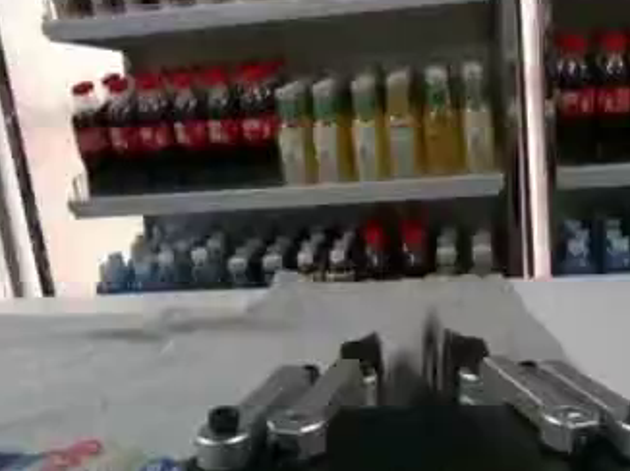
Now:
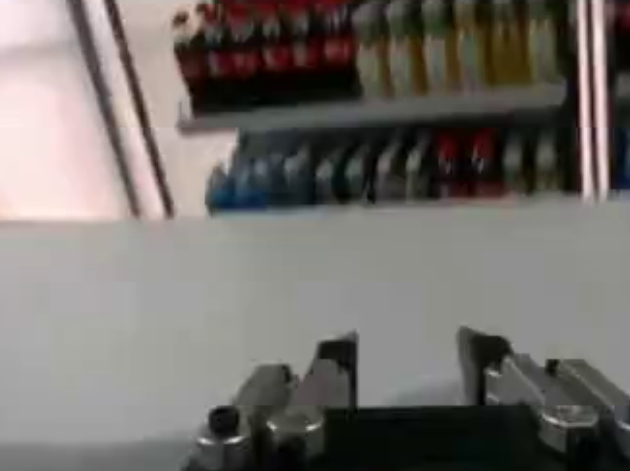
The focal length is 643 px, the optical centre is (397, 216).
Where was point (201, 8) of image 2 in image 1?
[108, 80]
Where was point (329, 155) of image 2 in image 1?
[244, 245]
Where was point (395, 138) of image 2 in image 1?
[317, 229]
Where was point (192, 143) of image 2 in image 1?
[85, 230]
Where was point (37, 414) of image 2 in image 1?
out of view
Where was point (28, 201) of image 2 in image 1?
out of view
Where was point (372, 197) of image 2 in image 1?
hidden
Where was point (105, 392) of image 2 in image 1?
out of view
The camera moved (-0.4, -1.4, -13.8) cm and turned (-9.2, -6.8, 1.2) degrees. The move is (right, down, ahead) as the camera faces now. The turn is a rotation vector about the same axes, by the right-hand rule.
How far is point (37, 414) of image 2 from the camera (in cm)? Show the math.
In image 1: out of view, so can't triangulate
Estimated depth ≈ 41.8 cm
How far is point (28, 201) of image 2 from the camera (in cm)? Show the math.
In image 1: out of view, so can't triangulate
Estimated depth ≈ 251.9 cm
